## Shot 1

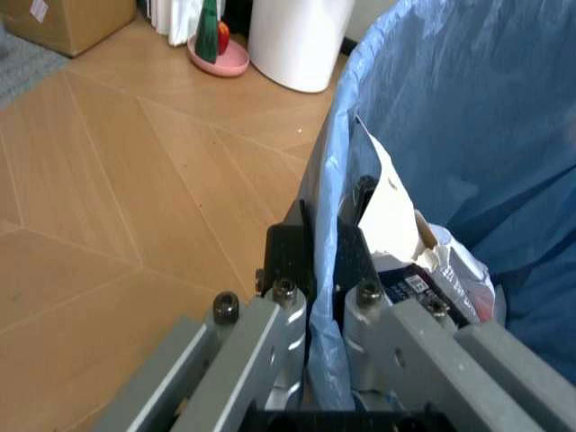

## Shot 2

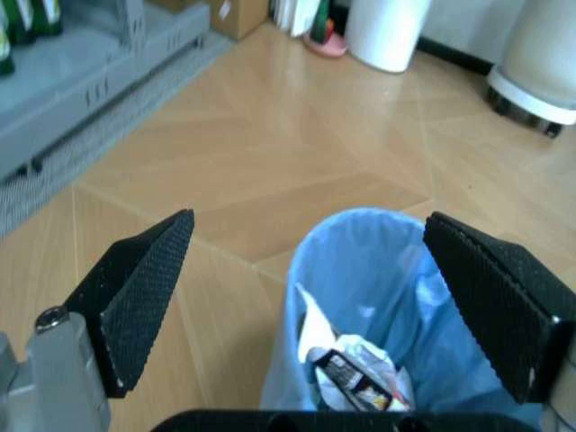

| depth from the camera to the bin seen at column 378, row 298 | 14 inches |
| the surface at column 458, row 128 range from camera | 45 inches |
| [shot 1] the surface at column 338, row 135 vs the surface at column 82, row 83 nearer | The surface at column 338, row 135 |
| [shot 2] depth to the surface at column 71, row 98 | 24 inches |
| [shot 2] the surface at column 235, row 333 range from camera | 19 inches |
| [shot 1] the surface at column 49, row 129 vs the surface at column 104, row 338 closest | The surface at column 104, row 338 |
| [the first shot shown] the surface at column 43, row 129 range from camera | 24 inches |
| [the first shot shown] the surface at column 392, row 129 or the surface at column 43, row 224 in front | The surface at column 392, row 129 |
